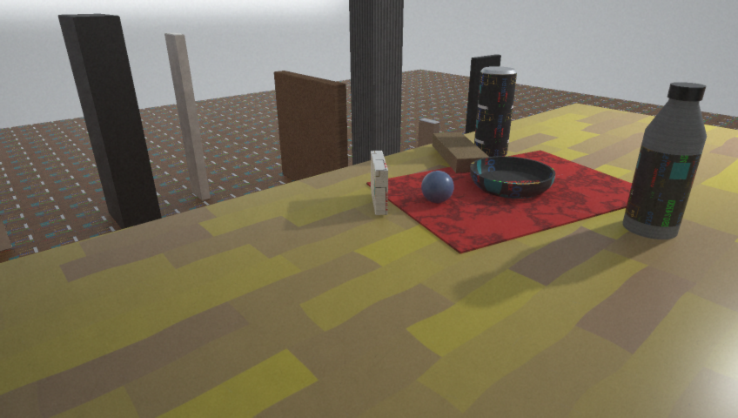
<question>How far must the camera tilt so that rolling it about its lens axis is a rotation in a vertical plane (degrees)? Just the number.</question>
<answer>25</answer>
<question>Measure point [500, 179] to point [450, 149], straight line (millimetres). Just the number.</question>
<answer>105</answer>
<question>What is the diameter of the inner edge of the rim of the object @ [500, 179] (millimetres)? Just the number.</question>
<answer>103</answer>
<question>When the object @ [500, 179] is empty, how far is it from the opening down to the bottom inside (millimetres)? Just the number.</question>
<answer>18</answer>
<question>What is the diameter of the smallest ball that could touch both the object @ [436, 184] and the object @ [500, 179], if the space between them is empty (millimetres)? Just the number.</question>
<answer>43</answer>
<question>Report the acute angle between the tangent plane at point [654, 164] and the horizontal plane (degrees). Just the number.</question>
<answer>90</answer>
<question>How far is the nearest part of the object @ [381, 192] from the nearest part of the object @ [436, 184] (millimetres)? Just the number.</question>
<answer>45</answer>
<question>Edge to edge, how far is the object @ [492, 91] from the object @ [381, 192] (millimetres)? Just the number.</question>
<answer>209</answer>
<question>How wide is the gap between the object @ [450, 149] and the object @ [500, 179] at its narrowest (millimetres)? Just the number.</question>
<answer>5</answer>
